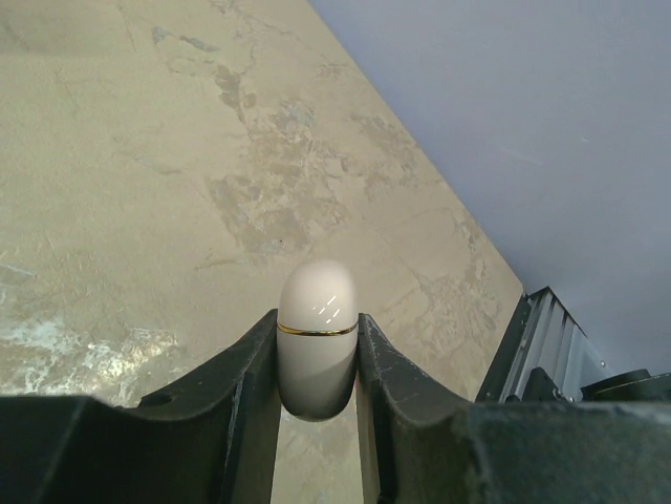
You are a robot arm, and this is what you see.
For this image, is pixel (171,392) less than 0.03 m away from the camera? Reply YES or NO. NO
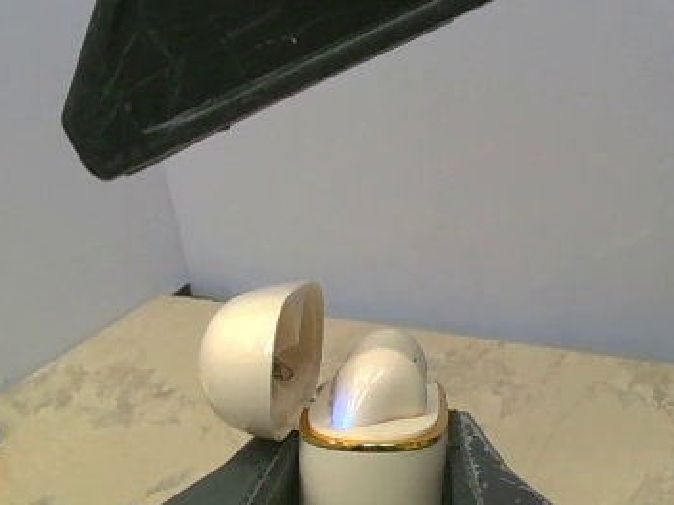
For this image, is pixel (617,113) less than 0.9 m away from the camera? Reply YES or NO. YES
